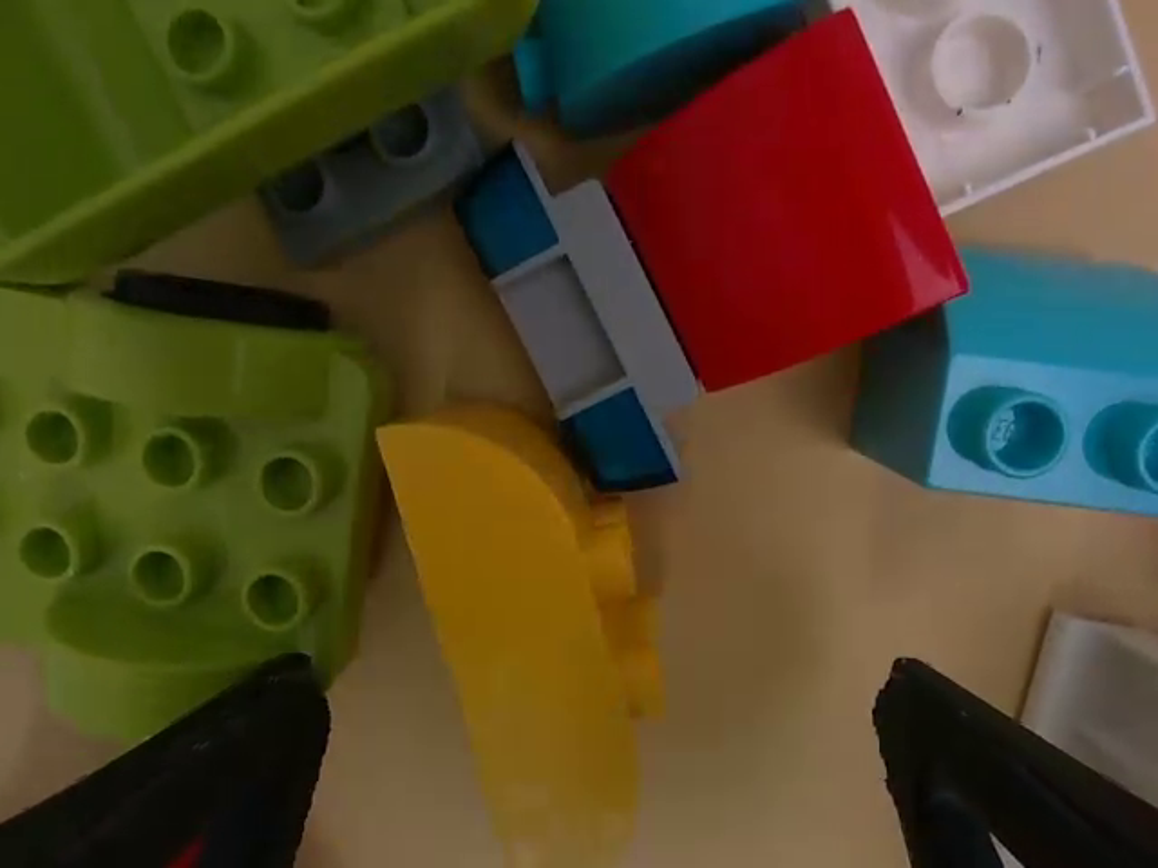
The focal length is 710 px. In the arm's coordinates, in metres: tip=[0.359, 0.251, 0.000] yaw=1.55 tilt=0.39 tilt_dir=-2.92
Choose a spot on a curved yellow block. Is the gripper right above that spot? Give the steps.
Curved yellow block: pixel (516, 622)
Going straight down, the gripper lands at: (598, 697)
Gap right in the picture ≈ -0.008 m
Gap up in the picture ≈ 0.014 m
Picture right, in the arm's axes = (cos(yaw), sin(yaw)) = (cos(1.55), sin(1.55)) = (0.021, 1.000)
Picture up, in the arm's axes = (-sin(yaw), cos(yaw)) = (-1.000, 0.021)
Move = gap right * picture right + gap up * picture up = -0.008 * (0.021, 1.000) + 0.014 * (-1.000, 0.021) = (-0.014, -0.008) m
Goal = tip + move = (0.359, 0.251) + (-0.014, -0.008) = (0.345, 0.243) m
Length of the move = sqrt((-0.014)^2 + (-0.008)^2) = 0.016 m
Lined up (within 0.02 m)? 0.016 < 0.02, so yes
